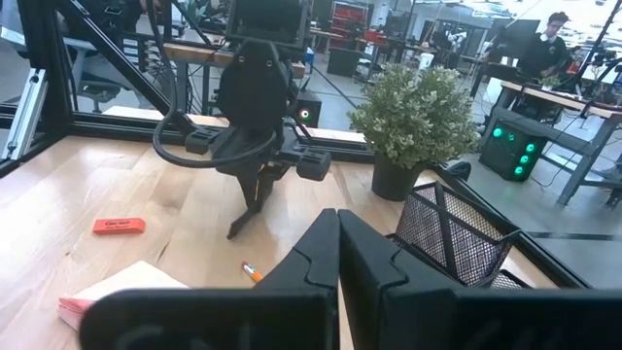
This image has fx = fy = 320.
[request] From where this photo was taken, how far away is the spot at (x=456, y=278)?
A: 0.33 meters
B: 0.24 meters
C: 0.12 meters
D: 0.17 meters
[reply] A: 0.33 meters
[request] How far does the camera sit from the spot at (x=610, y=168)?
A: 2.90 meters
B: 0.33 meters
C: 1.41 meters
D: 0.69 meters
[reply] A: 2.90 meters
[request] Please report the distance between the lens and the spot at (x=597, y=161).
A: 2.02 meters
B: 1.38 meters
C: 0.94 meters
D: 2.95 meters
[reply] D: 2.95 meters
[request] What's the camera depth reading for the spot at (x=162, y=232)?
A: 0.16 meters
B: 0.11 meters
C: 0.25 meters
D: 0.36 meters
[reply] D: 0.36 meters
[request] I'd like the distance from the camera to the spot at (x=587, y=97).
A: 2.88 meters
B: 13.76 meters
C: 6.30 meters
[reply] A: 2.88 meters
